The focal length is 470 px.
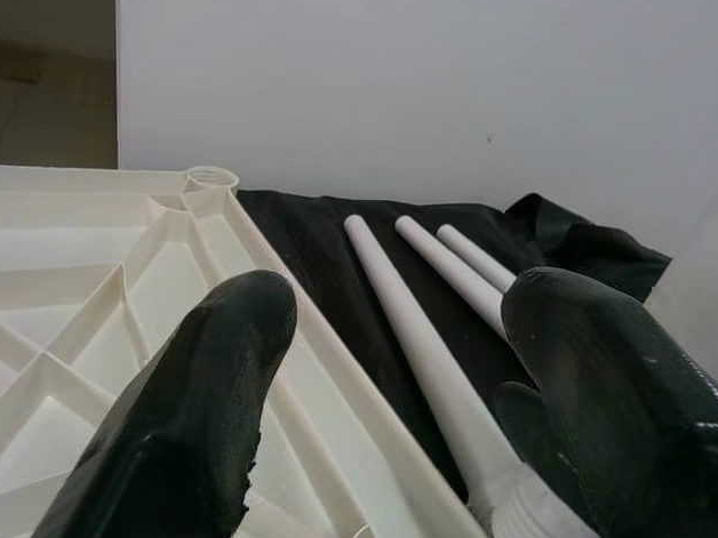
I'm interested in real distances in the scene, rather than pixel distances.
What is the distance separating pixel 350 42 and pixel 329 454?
1.443 feet

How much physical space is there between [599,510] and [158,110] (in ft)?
1.646

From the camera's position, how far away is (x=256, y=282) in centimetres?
9.2

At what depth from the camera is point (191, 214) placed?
47.4 centimetres

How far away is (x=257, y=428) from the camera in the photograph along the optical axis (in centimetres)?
8.3

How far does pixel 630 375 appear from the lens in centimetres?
6.3

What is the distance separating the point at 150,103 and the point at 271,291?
44.8 cm

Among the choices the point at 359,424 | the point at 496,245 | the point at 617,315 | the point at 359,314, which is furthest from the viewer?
the point at 496,245

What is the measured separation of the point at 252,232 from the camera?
0.443m

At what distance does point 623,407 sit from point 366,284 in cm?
39.8

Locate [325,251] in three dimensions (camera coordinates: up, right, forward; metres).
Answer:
(0.018, -0.035, 0.495)

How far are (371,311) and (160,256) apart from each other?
7.61 inches

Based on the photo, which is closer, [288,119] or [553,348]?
[553,348]

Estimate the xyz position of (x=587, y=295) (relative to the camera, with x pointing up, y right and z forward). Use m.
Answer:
(-0.004, 0.038, 0.077)

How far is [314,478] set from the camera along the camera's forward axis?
0.245 meters

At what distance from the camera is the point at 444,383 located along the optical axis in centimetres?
32.0

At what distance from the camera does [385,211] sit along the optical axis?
622mm

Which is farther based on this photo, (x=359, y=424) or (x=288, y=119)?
(x=288, y=119)

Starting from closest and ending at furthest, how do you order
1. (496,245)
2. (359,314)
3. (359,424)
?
(359,424) → (359,314) → (496,245)

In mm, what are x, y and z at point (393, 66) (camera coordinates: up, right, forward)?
(242, 42, 553)

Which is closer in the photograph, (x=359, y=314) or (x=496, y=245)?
(x=359, y=314)

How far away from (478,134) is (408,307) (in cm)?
36.5

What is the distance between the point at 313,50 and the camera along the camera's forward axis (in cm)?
50.5
